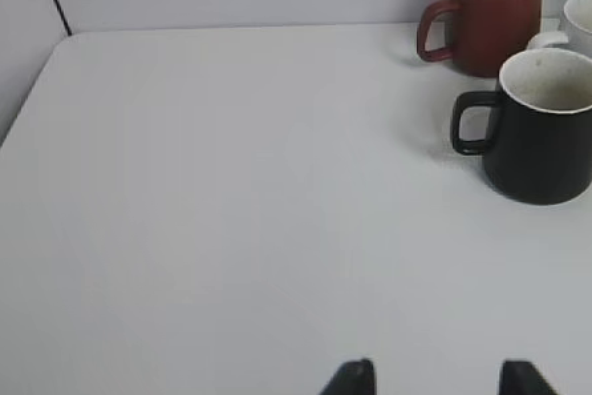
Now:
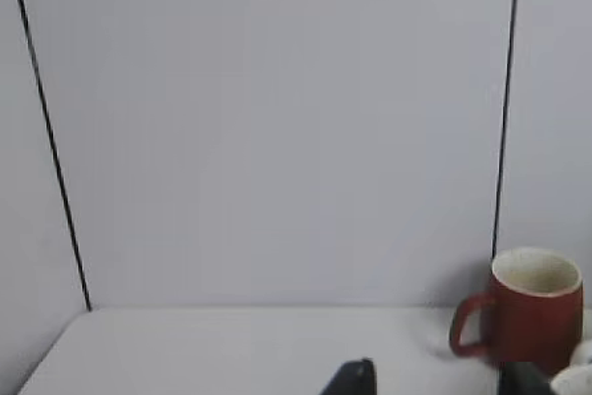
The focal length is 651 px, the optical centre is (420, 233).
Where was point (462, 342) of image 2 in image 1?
[428, 48]
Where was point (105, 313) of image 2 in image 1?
[87, 37]
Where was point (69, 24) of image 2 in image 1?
out of view
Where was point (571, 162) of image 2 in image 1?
out of view
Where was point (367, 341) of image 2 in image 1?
[340, 53]
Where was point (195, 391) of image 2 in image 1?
[188, 100]
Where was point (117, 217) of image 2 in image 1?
out of view
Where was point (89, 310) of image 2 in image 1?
[70, 35]
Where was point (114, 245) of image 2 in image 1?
out of view
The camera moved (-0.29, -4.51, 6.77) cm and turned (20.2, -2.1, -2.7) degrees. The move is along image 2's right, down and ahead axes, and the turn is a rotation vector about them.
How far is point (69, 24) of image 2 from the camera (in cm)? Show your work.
In image 1: out of view, so can't triangulate
Depth ≈ 52.9 cm
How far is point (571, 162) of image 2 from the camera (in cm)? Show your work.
In image 1: out of view, so can't triangulate
Depth ≈ 60.8 cm
